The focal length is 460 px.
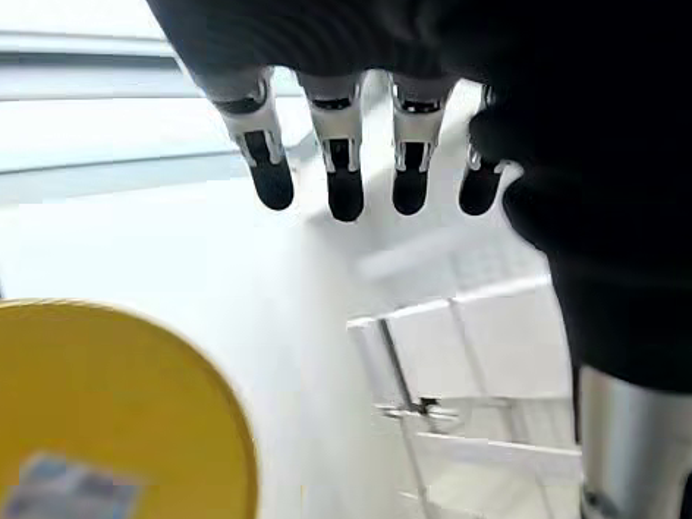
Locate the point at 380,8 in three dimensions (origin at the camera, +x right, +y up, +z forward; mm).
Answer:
(5, 35, 68)

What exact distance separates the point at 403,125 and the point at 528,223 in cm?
8.8

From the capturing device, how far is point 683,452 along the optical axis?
0.191 feet

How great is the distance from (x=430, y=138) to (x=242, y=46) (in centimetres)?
8.0

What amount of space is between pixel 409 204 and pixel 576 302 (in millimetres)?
135

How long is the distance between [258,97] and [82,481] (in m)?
0.231

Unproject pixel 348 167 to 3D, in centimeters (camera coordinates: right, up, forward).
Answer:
(0.1, 3.3, 17.3)

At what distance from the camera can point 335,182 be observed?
0.182m

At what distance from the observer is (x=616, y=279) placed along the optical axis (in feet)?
0.182

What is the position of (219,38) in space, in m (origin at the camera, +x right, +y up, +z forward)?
(-0.021, 0.038, 0.087)

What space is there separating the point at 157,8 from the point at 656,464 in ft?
0.355

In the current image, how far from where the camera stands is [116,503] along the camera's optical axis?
255 mm

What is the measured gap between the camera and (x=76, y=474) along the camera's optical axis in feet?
0.816

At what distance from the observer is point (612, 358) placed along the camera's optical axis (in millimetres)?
60

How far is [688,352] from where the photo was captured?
52mm

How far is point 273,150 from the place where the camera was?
0.163 meters

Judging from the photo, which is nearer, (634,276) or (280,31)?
(634,276)

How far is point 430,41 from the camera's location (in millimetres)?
66
